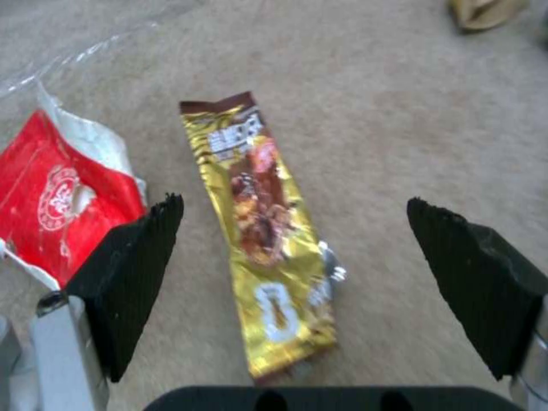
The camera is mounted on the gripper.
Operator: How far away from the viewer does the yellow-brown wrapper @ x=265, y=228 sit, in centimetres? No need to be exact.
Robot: 20
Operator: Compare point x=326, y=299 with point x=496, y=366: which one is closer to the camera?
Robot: point x=496, y=366
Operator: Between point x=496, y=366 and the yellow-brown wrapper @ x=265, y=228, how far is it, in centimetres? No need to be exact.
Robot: 14
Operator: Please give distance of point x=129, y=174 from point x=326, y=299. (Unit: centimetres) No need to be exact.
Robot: 14
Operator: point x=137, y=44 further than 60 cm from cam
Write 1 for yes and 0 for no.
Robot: 0
